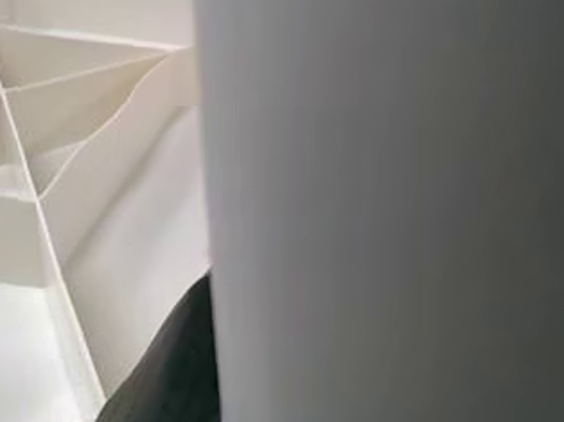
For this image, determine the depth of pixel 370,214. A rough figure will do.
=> Around 2 inches.
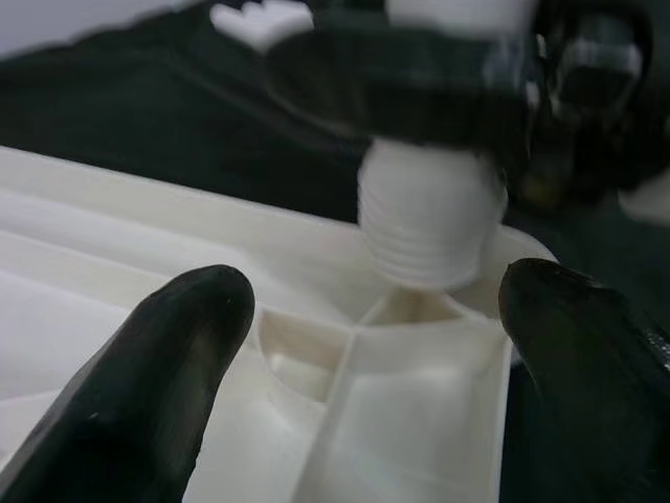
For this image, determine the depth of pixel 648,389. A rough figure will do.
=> Around 2 inches.
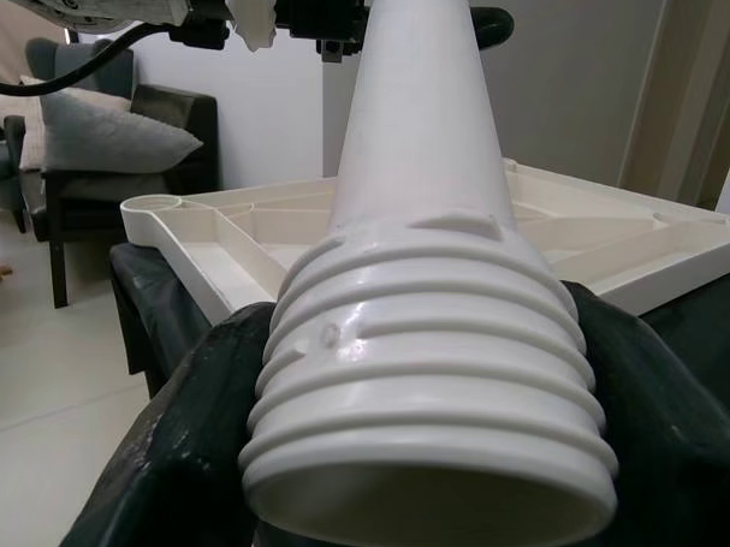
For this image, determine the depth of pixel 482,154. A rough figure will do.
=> Around 3 inches.
